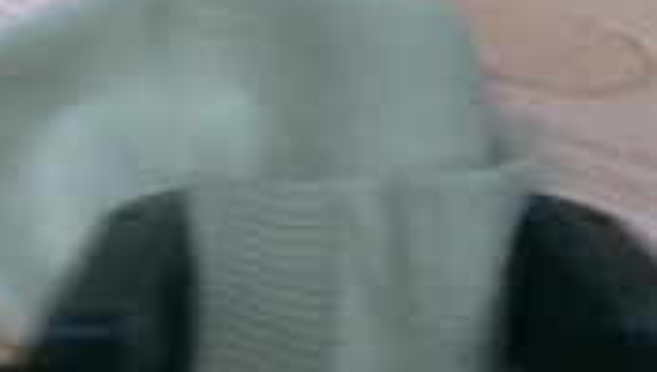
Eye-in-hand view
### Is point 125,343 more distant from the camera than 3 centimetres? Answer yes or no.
yes

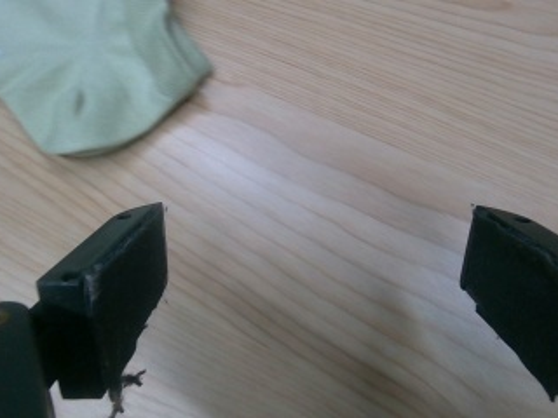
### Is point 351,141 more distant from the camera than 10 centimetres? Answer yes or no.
yes

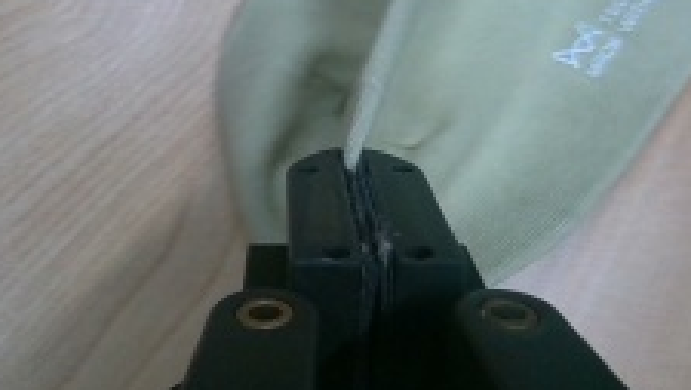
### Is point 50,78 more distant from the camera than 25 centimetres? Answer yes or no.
no

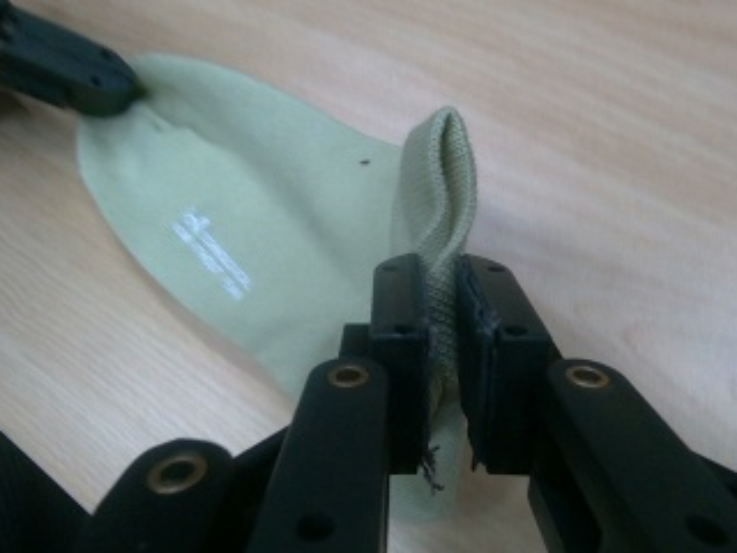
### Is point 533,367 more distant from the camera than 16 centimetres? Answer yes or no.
no

